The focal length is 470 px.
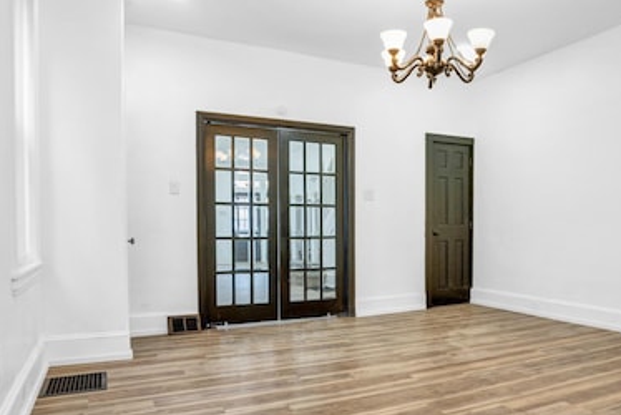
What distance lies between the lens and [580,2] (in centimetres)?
415

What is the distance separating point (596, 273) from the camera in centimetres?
469

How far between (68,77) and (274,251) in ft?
8.20

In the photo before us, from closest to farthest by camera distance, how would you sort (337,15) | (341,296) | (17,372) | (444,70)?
1. (17,372)
2. (444,70)
3. (337,15)
4. (341,296)

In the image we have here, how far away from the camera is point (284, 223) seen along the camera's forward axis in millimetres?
5315

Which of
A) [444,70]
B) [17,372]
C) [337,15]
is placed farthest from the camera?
[337,15]

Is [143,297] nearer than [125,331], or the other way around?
[125,331]

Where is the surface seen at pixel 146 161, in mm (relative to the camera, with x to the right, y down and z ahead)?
(-1580, -424, 4823)

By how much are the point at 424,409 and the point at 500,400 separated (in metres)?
0.51

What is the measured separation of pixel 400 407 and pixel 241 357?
160cm

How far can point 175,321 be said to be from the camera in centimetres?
475

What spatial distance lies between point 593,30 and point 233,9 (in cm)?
362

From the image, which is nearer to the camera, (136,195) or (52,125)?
(52,125)

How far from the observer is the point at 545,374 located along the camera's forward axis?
124 inches

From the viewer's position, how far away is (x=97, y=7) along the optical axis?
3.96 metres

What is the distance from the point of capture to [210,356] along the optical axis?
3866 mm

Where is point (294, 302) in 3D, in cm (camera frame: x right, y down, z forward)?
(-16, 111, 532)

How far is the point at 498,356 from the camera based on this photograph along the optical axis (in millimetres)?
3651

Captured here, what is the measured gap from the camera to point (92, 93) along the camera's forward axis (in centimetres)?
390

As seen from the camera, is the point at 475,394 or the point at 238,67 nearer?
the point at 475,394

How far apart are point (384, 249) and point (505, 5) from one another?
293 cm

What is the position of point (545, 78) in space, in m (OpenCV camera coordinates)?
(2.80, -1.51, 5.43)

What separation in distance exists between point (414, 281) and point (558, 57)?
3138mm
